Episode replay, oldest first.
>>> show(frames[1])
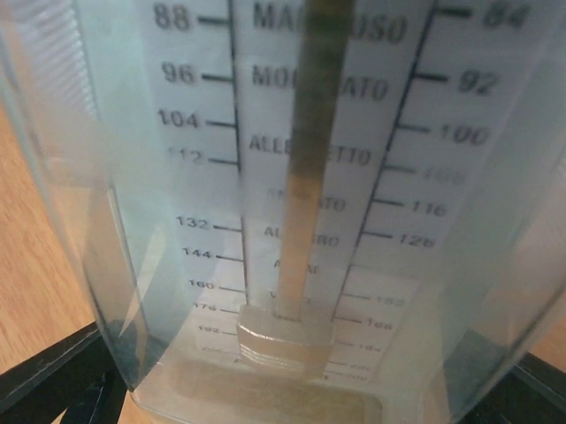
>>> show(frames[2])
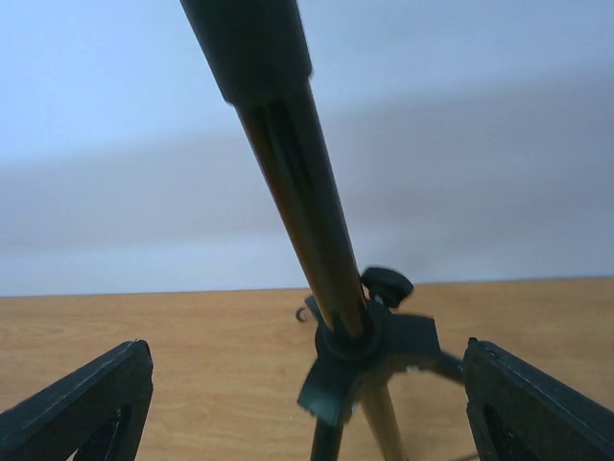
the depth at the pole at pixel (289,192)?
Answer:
approximately 0.102 m
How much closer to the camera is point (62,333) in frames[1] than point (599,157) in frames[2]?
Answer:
0.168 m
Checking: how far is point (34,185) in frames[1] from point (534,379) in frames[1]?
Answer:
approximately 0.247 m
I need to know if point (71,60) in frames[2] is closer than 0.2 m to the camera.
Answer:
nope
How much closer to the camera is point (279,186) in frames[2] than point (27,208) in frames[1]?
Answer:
0.095 m
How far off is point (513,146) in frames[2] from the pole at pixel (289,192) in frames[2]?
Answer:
approximately 0.303 m
